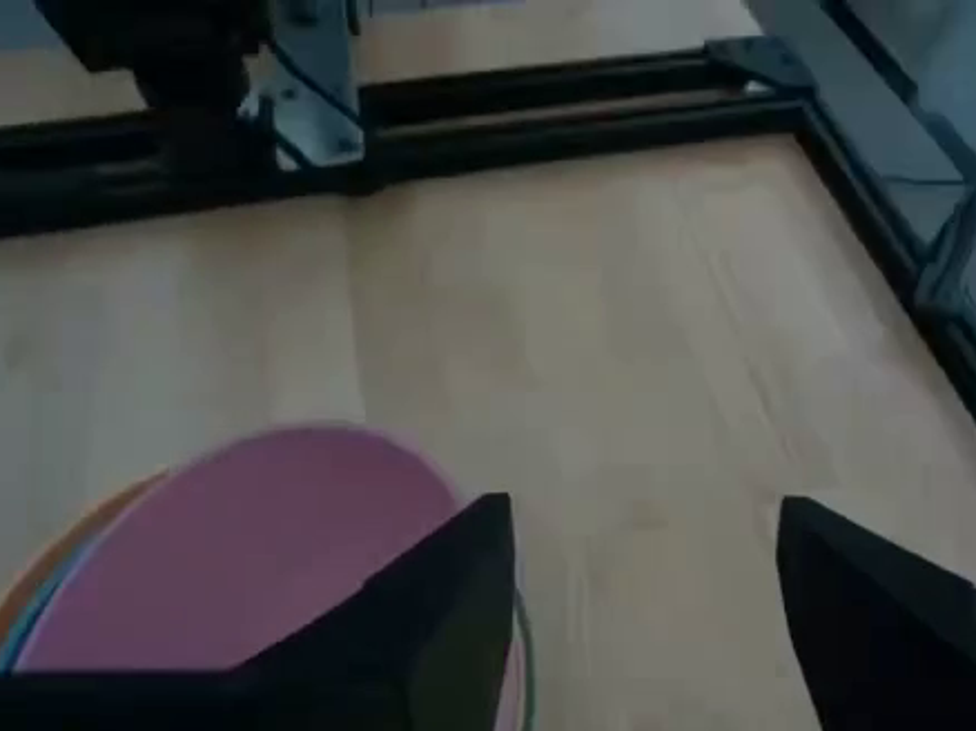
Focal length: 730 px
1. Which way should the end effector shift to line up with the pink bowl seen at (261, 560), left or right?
Going by the photo, left.
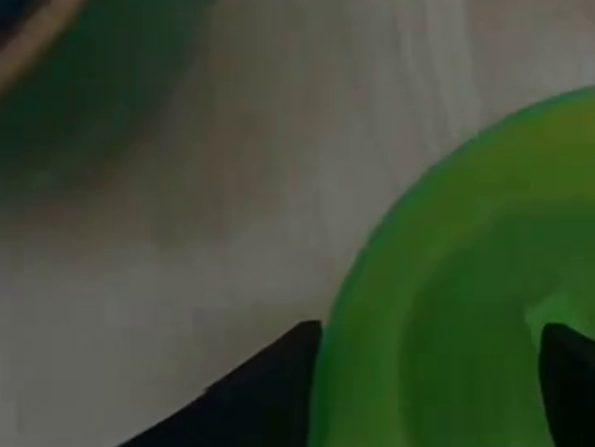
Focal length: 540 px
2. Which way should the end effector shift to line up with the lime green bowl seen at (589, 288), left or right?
Going by the photo, right.
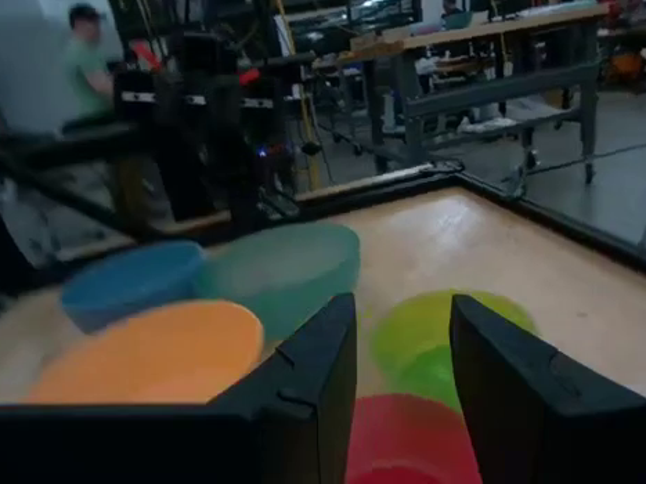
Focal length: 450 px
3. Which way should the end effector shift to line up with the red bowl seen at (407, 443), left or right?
Going by the photo, right.
